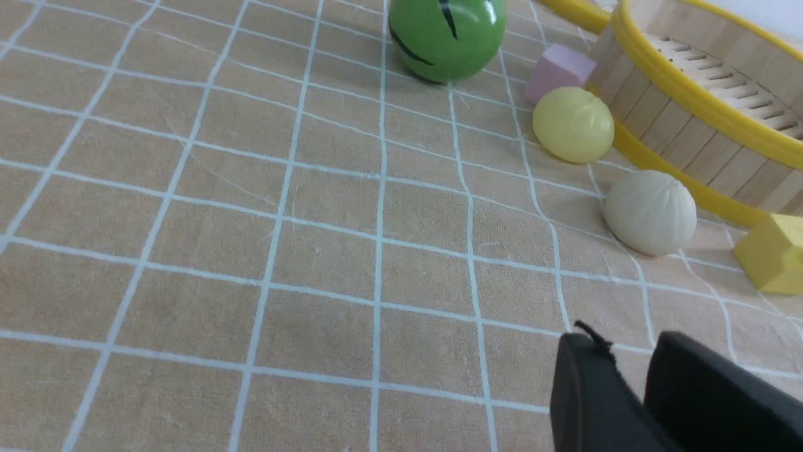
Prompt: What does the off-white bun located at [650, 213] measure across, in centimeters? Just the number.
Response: 5.4

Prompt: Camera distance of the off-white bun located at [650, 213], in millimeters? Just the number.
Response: 326

